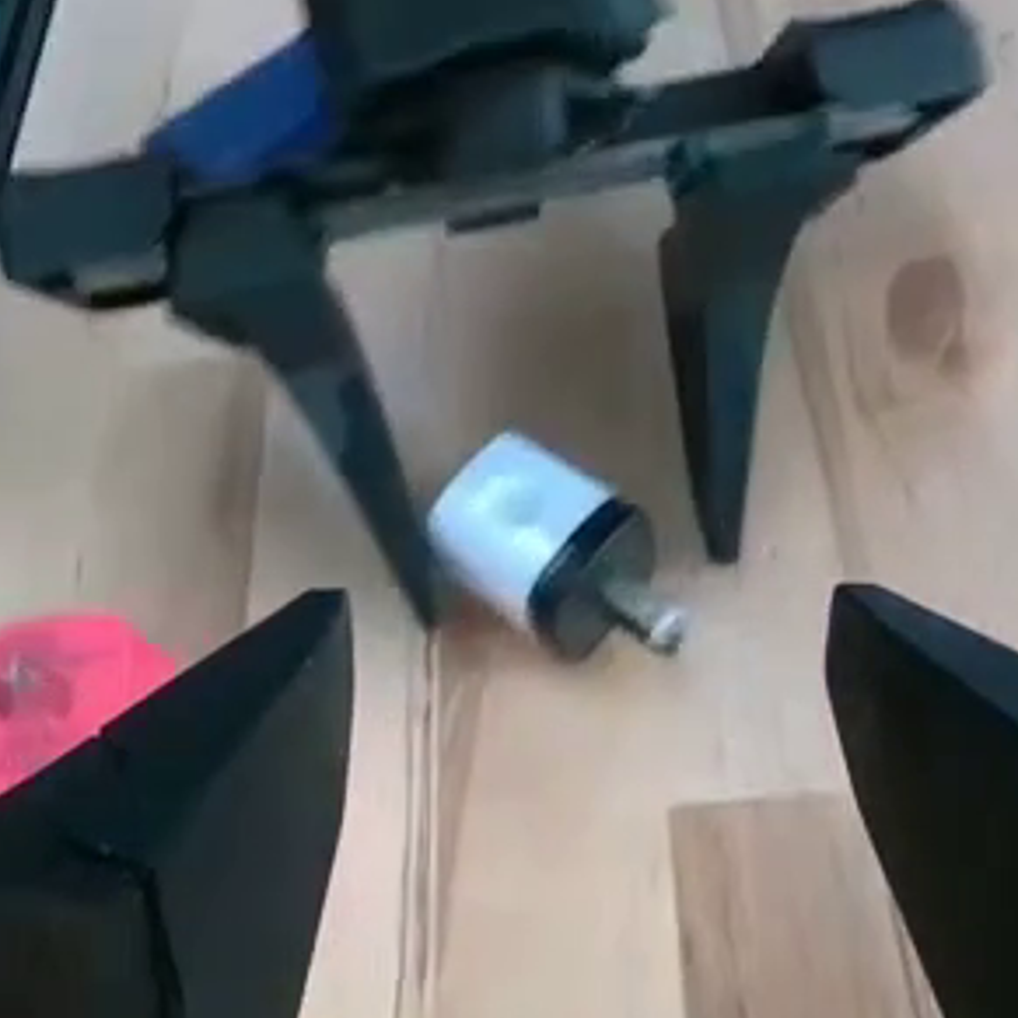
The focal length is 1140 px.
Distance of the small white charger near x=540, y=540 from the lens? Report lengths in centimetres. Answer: 20.8 cm, roughly.
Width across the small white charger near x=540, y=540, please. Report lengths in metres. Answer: Just about 0.028 m.
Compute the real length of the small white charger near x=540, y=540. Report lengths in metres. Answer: Probably 0.053 m.
